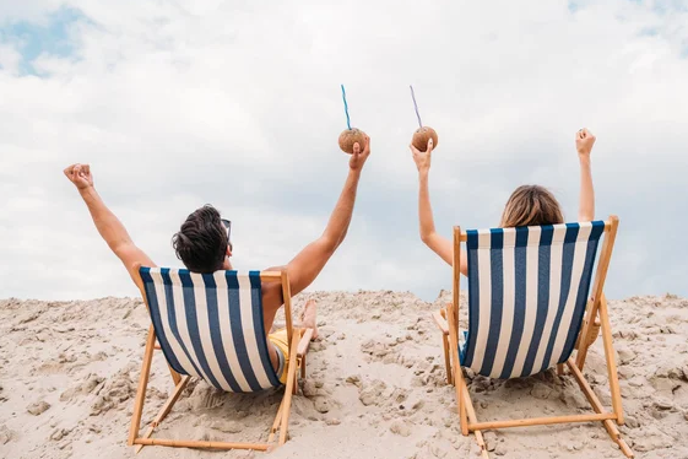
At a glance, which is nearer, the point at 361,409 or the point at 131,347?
the point at 361,409

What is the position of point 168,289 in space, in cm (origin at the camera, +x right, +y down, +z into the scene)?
(-108, 37, 320)

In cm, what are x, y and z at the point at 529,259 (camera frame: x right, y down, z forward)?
(109, 18, 300)

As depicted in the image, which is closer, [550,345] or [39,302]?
[550,345]

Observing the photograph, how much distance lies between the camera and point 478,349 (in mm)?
3216

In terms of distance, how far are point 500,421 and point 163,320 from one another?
2.20 m

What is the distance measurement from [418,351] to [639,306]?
293 cm

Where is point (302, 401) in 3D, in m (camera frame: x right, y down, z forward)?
(-0.30, 1.24, 3.69)

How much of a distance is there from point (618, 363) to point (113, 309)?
6117 millimetres

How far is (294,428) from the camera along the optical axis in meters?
3.28

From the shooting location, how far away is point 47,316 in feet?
23.3

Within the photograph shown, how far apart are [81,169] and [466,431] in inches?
125

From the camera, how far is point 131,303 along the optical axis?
7.19 meters

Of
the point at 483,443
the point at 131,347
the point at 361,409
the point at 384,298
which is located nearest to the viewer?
the point at 483,443

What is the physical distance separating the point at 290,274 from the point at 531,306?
1502mm

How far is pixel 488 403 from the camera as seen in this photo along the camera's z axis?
351 cm

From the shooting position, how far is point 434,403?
3570 millimetres

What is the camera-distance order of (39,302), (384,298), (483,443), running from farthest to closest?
(39,302) > (384,298) > (483,443)

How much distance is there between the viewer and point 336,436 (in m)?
3.22

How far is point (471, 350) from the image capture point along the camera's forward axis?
3238 mm

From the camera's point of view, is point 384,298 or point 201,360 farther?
point 384,298

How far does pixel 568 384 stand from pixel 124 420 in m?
3.23

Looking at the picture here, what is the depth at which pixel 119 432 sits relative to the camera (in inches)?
140
